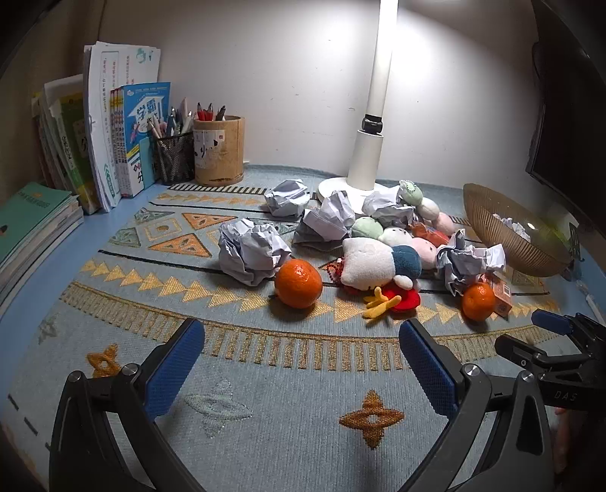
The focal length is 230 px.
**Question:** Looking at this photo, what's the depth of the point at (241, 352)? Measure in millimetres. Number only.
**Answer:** 154

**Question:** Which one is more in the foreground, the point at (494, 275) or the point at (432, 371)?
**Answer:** point at (432, 371)

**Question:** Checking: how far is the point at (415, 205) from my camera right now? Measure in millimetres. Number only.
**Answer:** 310

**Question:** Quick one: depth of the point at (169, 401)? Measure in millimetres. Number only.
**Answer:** 65

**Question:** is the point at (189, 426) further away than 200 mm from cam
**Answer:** No.

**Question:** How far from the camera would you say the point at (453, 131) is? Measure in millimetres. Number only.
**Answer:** 360

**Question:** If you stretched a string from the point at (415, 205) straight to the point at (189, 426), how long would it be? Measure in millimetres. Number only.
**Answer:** 363

